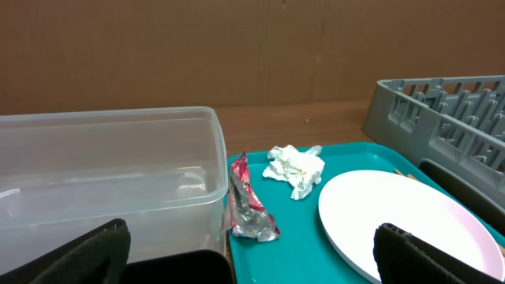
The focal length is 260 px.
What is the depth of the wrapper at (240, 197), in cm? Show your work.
Actual size ≈ 9.2 cm
Opposite edges: (230, 173), (260, 241)
Apparent size = √((260 - 230)² + (241 - 173)²) = 74 px
Distance = focal length × actual size / apparent size = 260 × 9.2 / 74 = 32.3 cm
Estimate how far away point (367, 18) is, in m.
0.588
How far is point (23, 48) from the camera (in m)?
0.476
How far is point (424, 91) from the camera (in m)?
0.543
